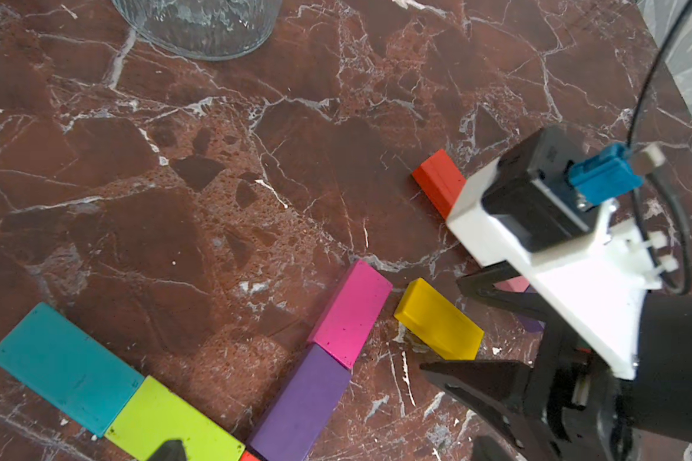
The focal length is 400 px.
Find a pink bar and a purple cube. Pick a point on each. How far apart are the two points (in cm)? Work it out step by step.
Pink bar: at (345, 322), depth ≈ 24.2 cm
Purple cube: at (286, 433), depth ≈ 20.9 cm
Gap across the image ≈ 5.8 cm
Depth gap = 24.2 - 20.9 = 3.3 cm
Distance = √(gap across the image² + depth gap²) = √(5.8² + 3.3²) = 6.7 cm
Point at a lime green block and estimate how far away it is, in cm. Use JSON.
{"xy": [156, 418], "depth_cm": 19.0}
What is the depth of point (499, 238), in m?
0.151
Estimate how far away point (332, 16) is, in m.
0.341
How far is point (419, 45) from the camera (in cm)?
37.2
